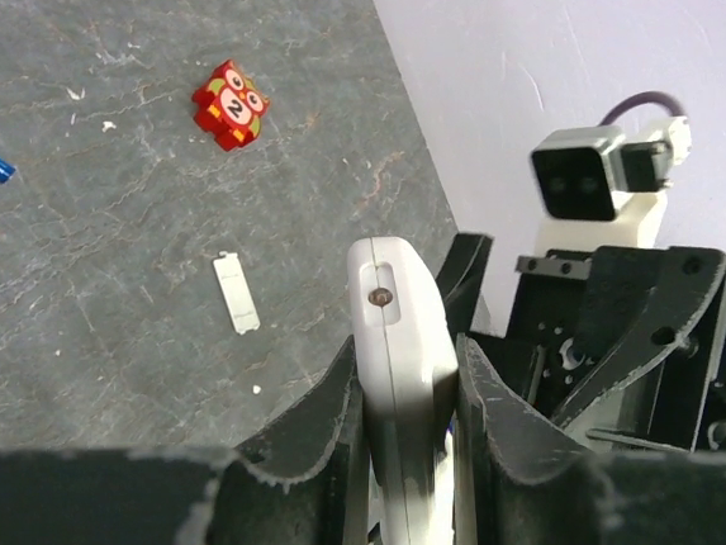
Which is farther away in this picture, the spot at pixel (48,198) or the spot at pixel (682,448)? The spot at pixel (48,198).
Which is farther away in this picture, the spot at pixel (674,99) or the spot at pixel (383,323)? The spot at pixel (674,99).
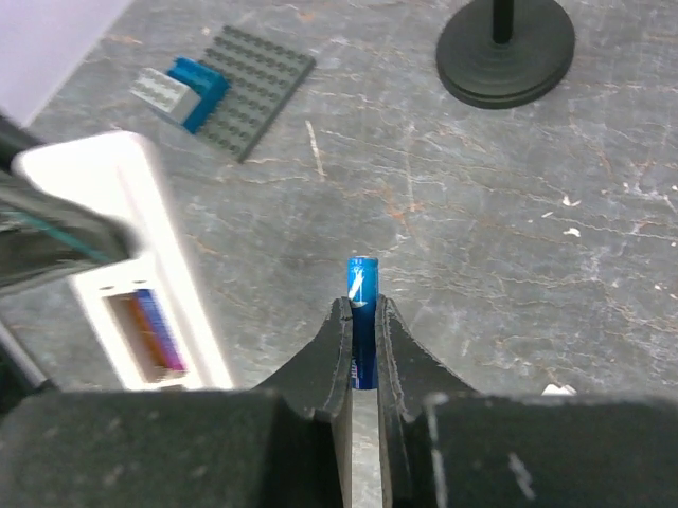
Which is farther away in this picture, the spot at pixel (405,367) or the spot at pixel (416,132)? The spot at pixel (416,132).
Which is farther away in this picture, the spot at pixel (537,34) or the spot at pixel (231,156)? The spot at pixel (231,156).
